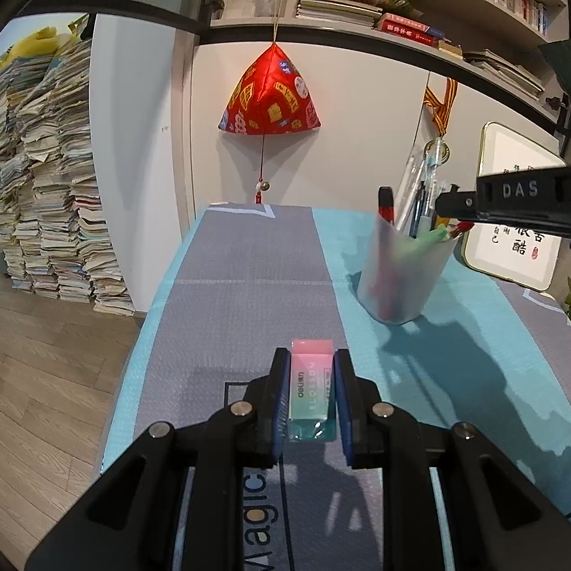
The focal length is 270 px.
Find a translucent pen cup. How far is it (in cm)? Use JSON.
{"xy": [403, 274], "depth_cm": 21.6}
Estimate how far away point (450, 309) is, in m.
0.282
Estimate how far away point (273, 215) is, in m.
0.391
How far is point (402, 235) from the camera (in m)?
0.197
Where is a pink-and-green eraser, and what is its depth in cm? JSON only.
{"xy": [311, 389], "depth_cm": 10.7}
